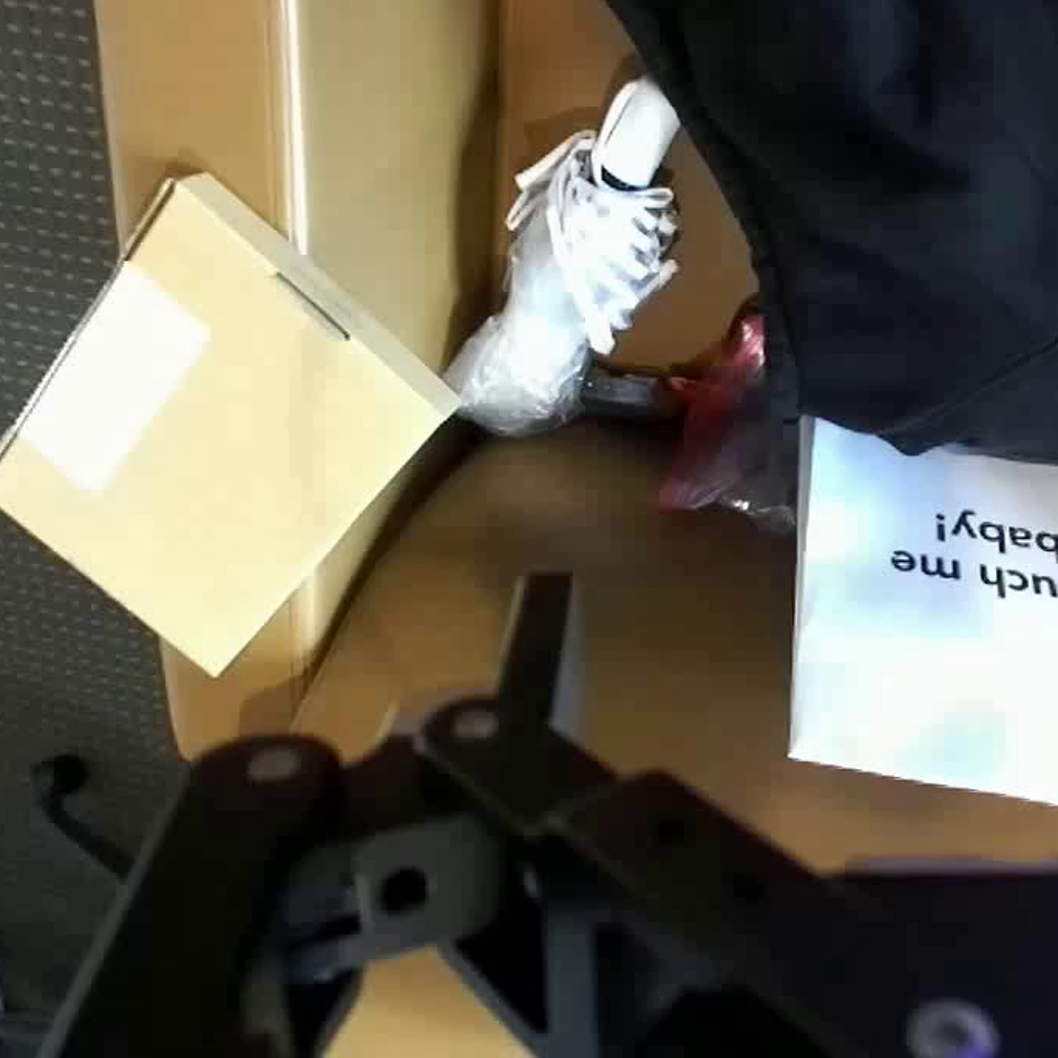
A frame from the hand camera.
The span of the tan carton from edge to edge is 16 cm.
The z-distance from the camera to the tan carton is 56 cm.
